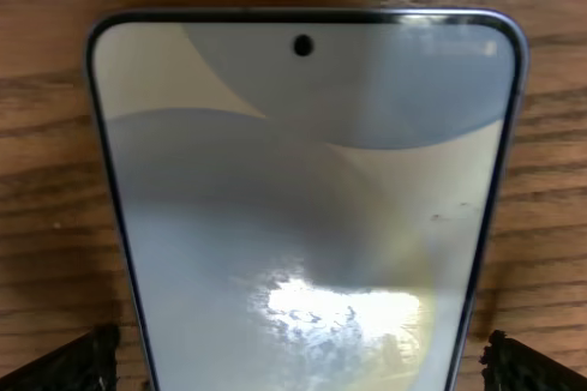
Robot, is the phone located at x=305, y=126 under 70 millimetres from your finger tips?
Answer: yes
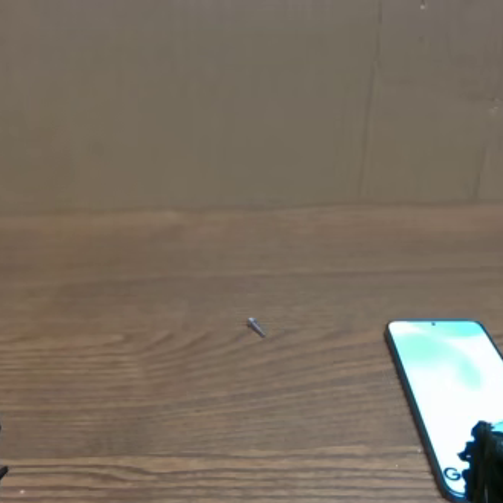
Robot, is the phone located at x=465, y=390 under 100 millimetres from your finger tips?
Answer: no
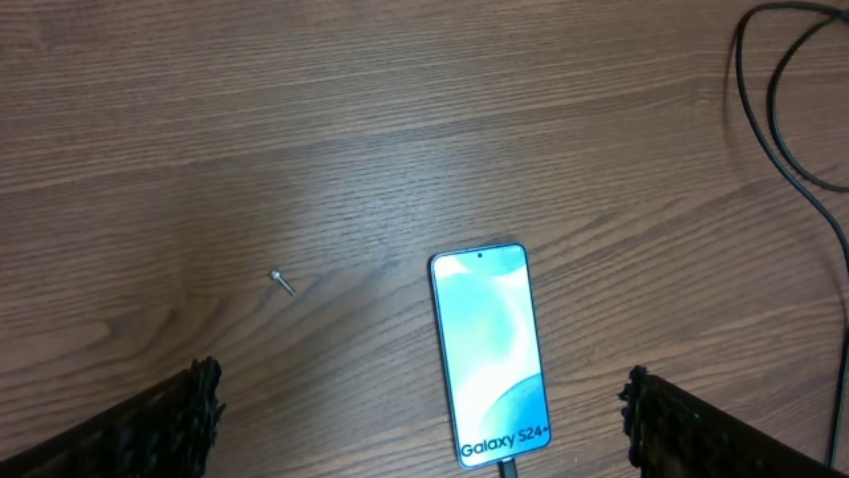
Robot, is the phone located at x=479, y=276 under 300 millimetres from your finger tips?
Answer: yes
